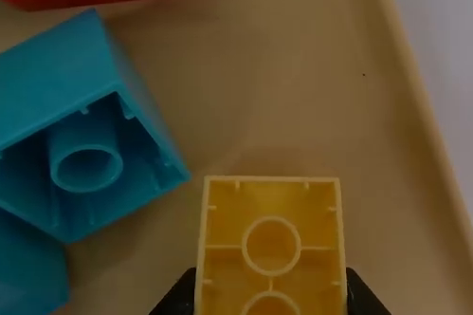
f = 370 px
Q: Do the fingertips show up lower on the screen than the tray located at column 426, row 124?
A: yes
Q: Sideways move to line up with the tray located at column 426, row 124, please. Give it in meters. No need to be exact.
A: right by 0.04
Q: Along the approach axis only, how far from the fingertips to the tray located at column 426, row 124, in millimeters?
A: 25
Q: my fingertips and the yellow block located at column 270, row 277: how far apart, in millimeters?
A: 17
